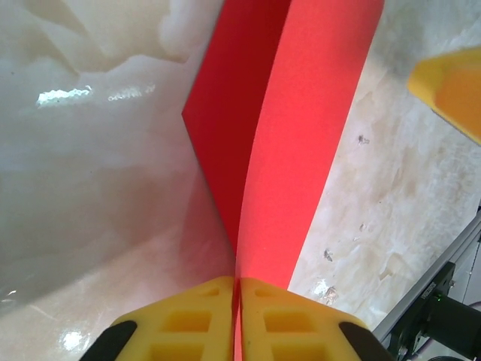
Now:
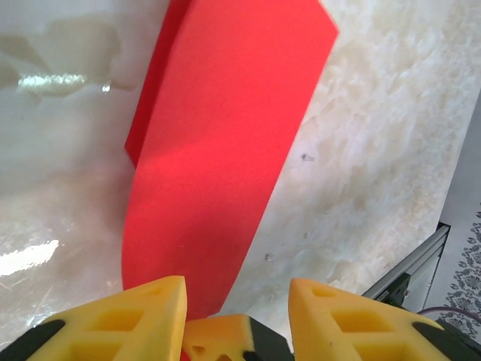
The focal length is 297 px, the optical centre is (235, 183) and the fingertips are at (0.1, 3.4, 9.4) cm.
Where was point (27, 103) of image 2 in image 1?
[63, 80]
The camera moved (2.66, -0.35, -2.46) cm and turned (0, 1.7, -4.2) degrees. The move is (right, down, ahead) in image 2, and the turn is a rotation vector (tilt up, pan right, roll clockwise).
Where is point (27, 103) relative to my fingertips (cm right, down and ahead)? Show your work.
In image 1: (63, 80)
Lens distortion: small
Without the rotation = (63, 80) rotated by (0, -1.7, 4.2) degrees = (59, 65)
Disparity in y = 65 - 103 = -38 px
Pixels from centre = 65 - 183 = -118 px
Depth = (focal length * move down - pixels from centre * move ahead) / disparity = (297 * (-0.35) - (-118) * (-2.46)) / (-38) = (-103.95 - 290.28) / (-38) = -394.23 / (-38) = 10.4 cm
Right of the camera = (x - centre x) * depth / focal length = (27 - 235) * 10.4 / 297 = -7.3 cm
Down from the camera = (y - centre y) * depth / focal length = (103 - 183) * 10.4 / 297 = -2.8 cm
From the fingertips = (right, down, depth) - fingertips = (-7.3, -2.8, 10.4) - (0.1, 3.4, 9.4) = (-7.4, -6.2, 1.0) cm
If I closed now, would that point be between the fingertips? no
